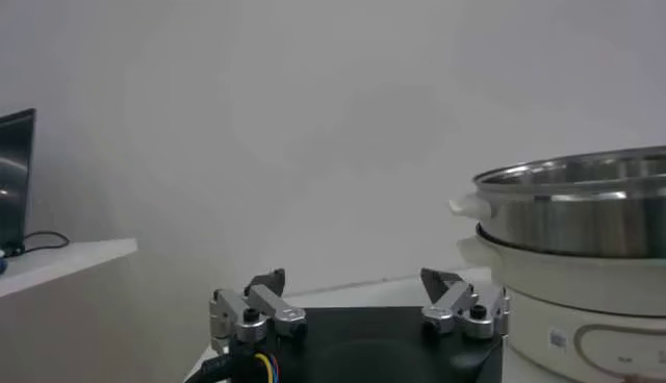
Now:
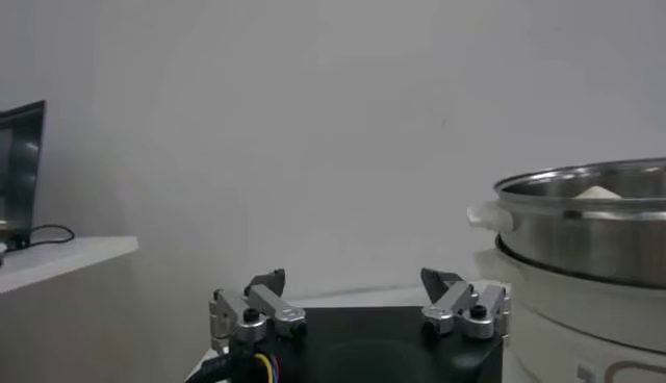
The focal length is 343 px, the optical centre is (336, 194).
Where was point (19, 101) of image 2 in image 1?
[2, 110]
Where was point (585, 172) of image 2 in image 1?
[552, 165]
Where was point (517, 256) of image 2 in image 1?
[495, 239]
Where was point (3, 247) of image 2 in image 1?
[1, 253]
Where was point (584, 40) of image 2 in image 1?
[548, 46]
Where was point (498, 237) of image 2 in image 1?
[479, 225]
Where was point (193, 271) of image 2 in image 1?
[185, 274]
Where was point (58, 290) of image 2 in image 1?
[46, 300]
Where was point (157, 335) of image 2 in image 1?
[150, 340]
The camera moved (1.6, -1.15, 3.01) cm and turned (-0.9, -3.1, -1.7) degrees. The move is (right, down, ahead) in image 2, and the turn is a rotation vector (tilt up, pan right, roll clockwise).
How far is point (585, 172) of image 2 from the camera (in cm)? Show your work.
In image 1: (552, 165)
Lens distortion: small
Without the rotation = (552, 165) rotated by (0.9, 3.1, 1.7) degrees = (580, 165)
Disparity in y = 165 - 172 = -7 px, too small to triangulate
Depth ≈ 46.9 cm
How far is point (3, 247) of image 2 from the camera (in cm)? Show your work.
In image 1: (1, 253)
Lens distortion: small
Without the rotation = (1, 253) rotated by (0.9, 3.1, 1.7) degrees = (35, 236)
Disparity in x = 35 - 3 = 32 px
Pixels from centre = 35 - 336 = -301 px
Depth = (focal length · move right - pixels from centre · move ahead) / disparity = (343 · 1.6 - (-301) · 3.01) / 32 = (548.8 - (-906.01)) / 32 = 1454.81 / 32 = 45.5 cm
